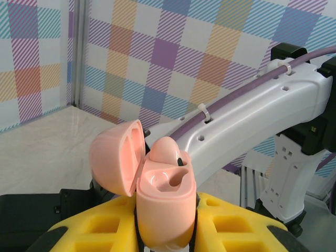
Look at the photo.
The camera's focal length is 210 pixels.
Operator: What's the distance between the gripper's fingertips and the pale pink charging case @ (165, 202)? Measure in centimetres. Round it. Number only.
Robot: 4
